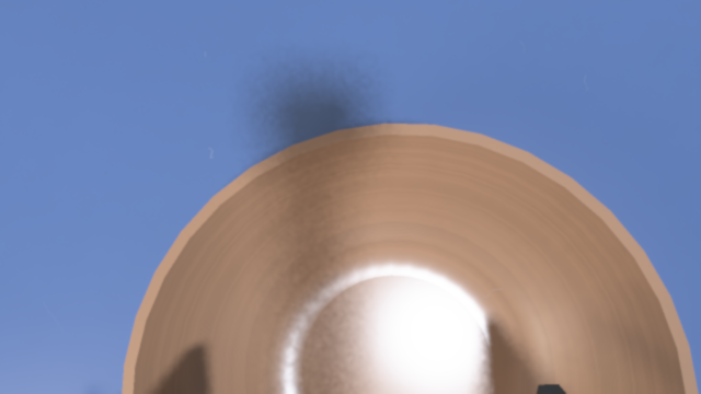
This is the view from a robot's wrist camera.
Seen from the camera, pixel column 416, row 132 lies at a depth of 0.132 meters.
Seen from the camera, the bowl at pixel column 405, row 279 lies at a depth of 0.162 meters.
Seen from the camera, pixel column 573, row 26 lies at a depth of 0.169 meters.
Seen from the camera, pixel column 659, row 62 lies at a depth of 0.167 meters.
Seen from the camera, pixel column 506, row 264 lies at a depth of 0.154 meters.
